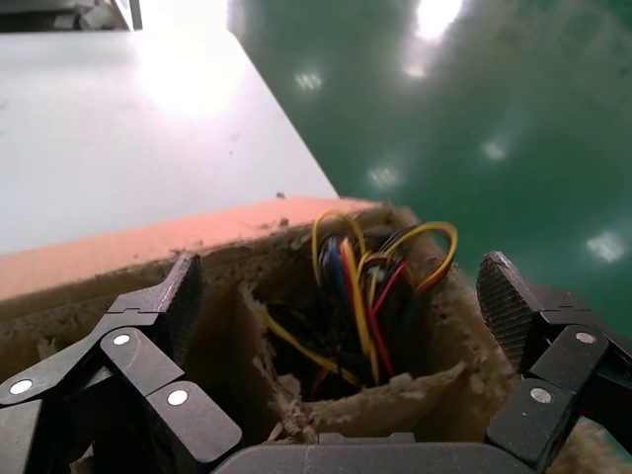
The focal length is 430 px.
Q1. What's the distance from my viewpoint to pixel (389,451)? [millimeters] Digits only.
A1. 65

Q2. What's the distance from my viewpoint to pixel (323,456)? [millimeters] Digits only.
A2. 65

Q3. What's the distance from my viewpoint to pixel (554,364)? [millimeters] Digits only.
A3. 90

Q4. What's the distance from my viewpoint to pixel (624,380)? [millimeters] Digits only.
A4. 93

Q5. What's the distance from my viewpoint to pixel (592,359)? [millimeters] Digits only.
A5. 92

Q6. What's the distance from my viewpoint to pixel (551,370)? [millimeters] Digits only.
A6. 89

